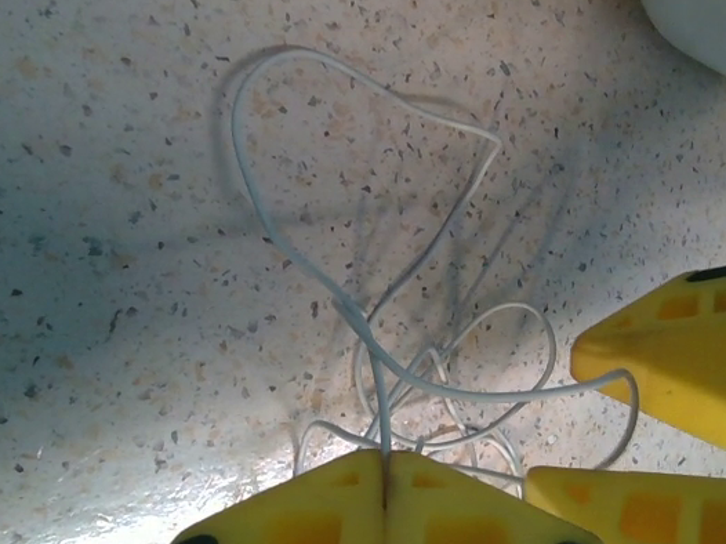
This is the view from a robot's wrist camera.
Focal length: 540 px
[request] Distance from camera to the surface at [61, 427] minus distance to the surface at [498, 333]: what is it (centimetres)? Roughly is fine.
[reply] approx. -6 centimeters
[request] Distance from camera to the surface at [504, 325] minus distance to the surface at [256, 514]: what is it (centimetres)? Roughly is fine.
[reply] approx. 10 centimeters
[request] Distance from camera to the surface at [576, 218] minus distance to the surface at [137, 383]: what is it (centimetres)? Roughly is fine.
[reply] approx. 6 centimeters
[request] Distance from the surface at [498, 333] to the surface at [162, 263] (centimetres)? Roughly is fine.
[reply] approx. 10 centimeters
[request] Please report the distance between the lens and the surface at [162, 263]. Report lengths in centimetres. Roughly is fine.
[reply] approx. 12 centimeters
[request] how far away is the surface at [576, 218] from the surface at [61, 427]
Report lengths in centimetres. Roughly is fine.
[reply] approx. 17 centimeters
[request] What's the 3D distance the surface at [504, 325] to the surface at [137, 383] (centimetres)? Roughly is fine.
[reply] approx. 11 centimeters
